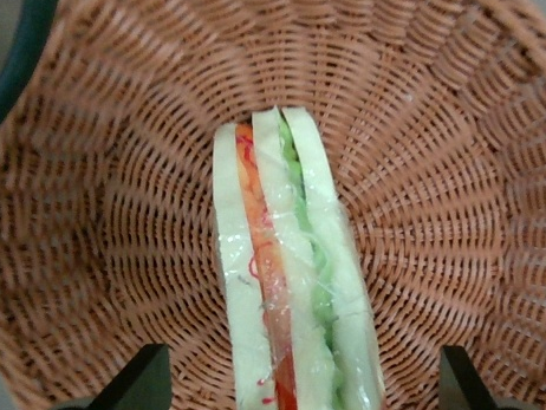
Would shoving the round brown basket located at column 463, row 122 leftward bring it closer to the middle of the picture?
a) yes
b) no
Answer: a
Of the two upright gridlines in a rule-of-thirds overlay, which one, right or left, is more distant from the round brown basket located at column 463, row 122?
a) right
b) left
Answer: b
